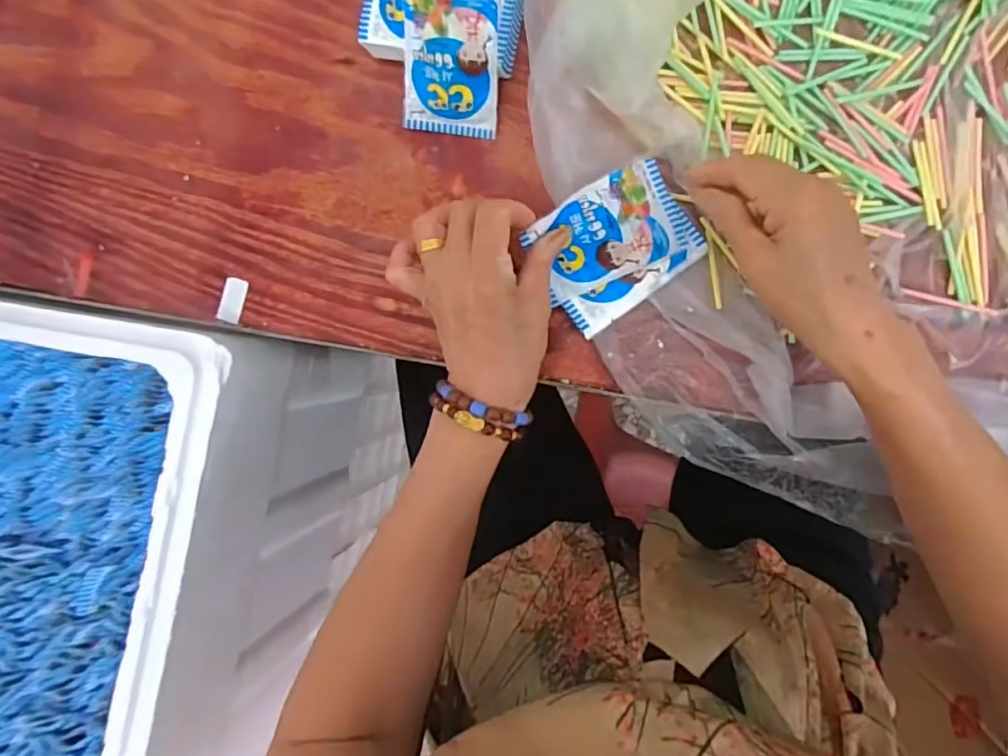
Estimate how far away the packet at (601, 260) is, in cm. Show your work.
Endpoints: (550, 302), (685, 205)
Physical size ~ 11.2 cm
Size in the image = sqrt((685 - 550)**2 + (302 - 205)**2) = 166 px
Focal length ~ 550 px
Depth = focal length * physical size / size in the image = 550 * 11.2 / 166 = 37.1 cm
